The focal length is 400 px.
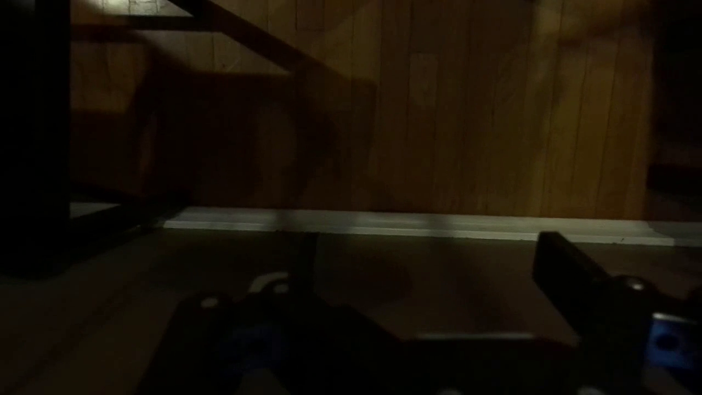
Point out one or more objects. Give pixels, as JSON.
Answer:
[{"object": "long white board", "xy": [395, 222]}, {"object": "wooden floor", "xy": [455, 126]}, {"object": "wall", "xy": [466, 290]}]

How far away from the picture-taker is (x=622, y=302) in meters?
0.106

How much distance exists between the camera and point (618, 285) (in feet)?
0.387

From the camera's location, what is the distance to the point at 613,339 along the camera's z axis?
0.087 meters

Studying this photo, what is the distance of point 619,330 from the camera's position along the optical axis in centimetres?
8.9

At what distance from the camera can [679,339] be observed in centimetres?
11.2

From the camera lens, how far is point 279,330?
11.0 centimetres
